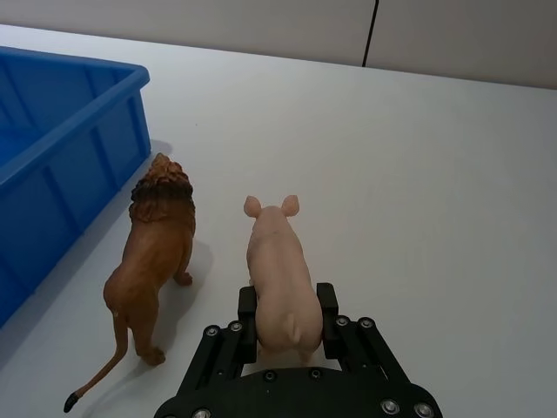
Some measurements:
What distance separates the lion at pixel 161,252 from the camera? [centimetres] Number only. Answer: 16.4
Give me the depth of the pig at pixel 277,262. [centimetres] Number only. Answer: 16.4
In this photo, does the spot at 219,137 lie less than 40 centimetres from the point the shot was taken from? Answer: Yep
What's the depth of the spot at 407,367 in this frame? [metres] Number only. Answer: 0.176
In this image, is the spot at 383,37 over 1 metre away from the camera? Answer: Nope
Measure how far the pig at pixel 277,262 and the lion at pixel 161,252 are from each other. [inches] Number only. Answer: 2.2
